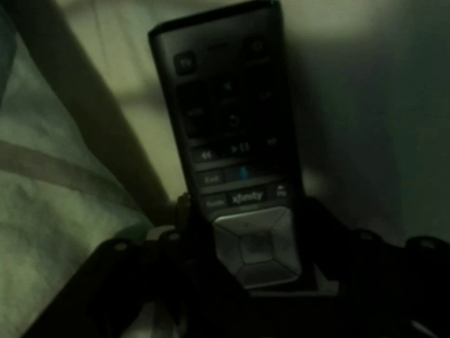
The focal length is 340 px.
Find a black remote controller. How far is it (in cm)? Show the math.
Pixel: (218, 47)
Edge pixels: (182, 163), (294, 135)
Span in the image = √((294 − 182)² + (163 − 135)²) = 115 px
True span ≈ 4.4 cm
Depth = focal length × true span / span in the image = 340 × 4.4 / 115 = 13.0 cm
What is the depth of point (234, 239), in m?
0.141
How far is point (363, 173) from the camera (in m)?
0.150
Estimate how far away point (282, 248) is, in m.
0.139
